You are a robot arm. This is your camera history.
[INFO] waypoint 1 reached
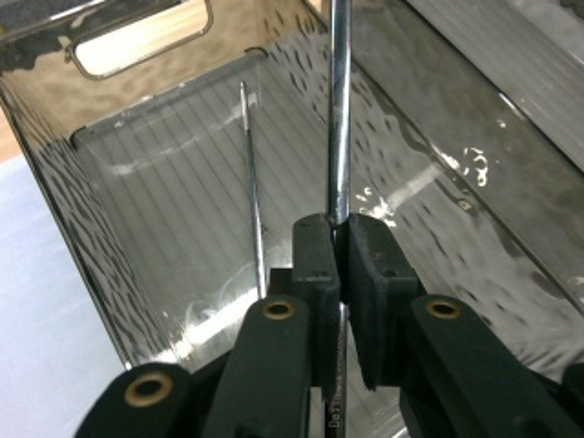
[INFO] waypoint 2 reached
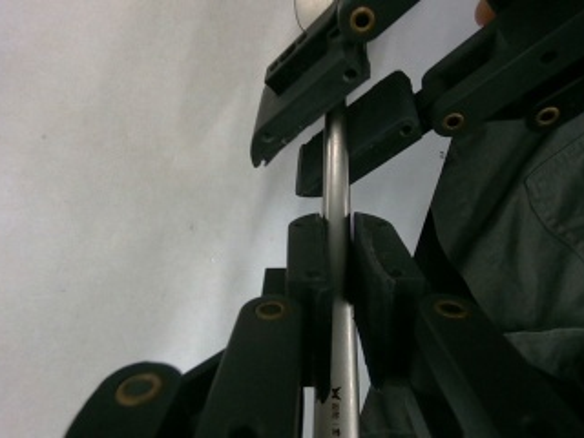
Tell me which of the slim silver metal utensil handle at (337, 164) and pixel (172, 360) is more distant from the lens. Pixel (172, 360), it's more distant.
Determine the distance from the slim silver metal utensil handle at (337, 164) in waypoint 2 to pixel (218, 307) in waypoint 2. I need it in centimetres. That's roughly 7.6 cm.
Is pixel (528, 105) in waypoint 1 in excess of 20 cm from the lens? yes
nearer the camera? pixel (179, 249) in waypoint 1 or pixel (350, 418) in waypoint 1 Pixel (350, 418) in waypoint 1 is nearer the lens.
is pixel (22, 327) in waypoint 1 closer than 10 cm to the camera no
